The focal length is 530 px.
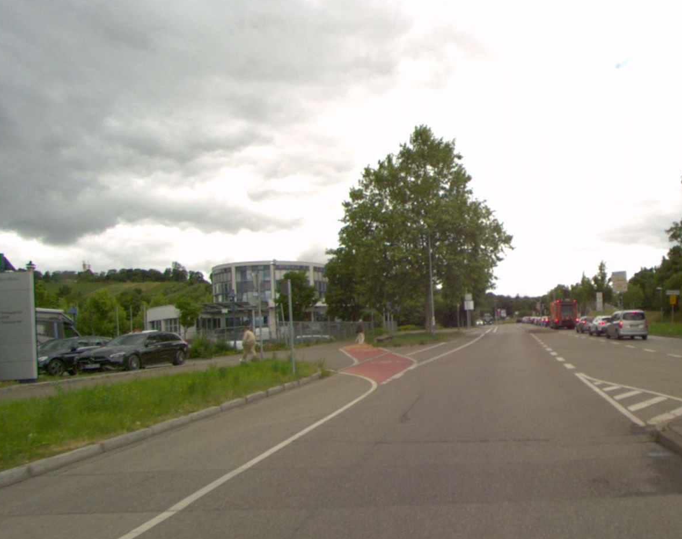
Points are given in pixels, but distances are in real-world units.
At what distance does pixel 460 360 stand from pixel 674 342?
45.5 feet

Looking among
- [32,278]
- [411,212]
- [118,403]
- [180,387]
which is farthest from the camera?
[411,212]

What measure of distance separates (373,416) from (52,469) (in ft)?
15.2

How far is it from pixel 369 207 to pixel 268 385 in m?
31.8

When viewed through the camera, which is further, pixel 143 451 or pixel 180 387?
pixel 180 387

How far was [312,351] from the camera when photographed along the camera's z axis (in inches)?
1243

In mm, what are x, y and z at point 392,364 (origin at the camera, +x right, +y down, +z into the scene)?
(2220, 3862, 21620)

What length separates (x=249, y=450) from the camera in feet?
25.5

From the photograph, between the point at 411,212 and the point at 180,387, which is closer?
the point at 180,387

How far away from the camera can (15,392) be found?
15887 mm

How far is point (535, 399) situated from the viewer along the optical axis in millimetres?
10348

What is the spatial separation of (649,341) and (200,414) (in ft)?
84.3

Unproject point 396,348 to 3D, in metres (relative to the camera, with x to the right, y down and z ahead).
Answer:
(3.54, 4.73, 31.58)

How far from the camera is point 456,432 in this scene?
762 cm

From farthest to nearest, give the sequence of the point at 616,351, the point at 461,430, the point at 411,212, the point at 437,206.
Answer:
the point at 411,212 → the point at 437,206 → the point at 616,351 → the point at 461,430

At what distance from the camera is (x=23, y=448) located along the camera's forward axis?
808cm

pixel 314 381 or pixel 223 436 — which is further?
pixel 314 381

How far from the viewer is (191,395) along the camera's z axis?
11.8 metres

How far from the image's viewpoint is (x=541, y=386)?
1215 cm

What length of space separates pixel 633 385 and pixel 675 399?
7.65 feet

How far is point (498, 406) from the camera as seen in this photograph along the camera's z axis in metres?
9.58

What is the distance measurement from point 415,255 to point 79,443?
33.0 m

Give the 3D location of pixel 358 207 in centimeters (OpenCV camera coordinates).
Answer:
(209, -520, 4711)
